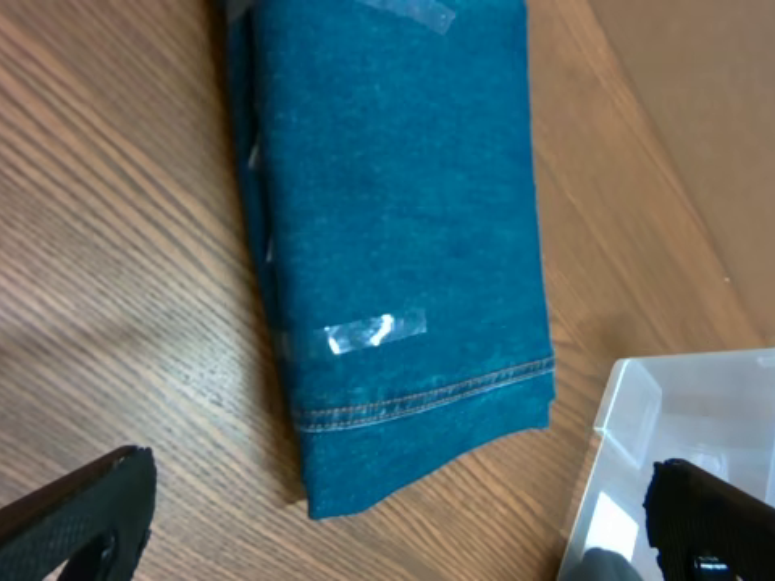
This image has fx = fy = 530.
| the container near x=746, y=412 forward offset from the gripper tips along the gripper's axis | 202 mm |
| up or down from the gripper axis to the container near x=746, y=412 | Down |
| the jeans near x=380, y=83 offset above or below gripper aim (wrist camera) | Up 53 mm |
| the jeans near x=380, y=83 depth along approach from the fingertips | 175 mm |
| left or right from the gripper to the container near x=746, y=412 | Right |
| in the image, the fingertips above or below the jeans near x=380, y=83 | Below |
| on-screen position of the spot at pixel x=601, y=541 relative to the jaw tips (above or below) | Below |
